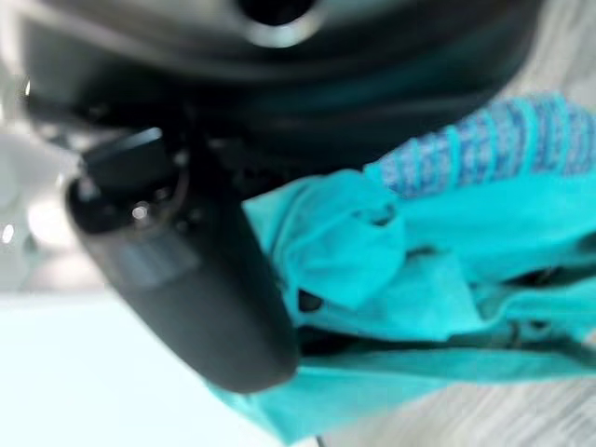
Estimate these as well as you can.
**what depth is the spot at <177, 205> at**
Approx. 58 millimeters.

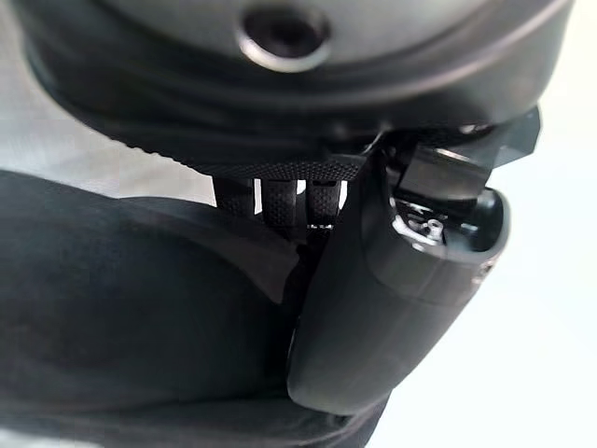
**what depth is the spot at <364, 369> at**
Approx. 90 millimeters.

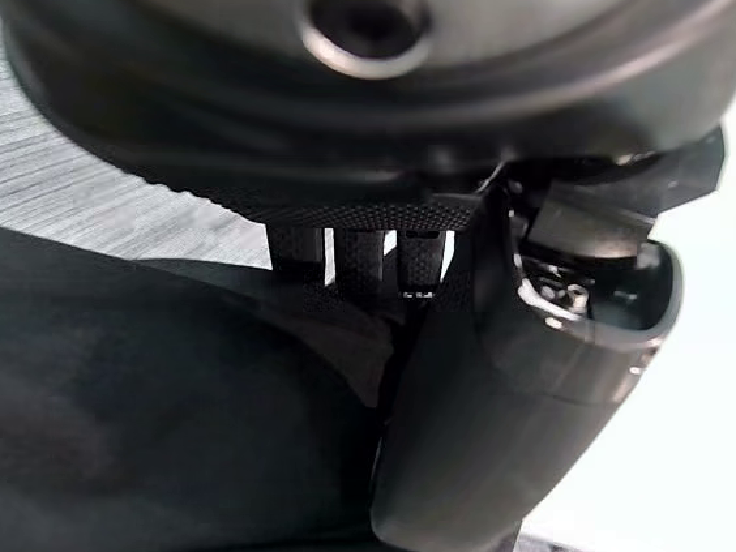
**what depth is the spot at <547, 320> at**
Approx. 59 millimeters.

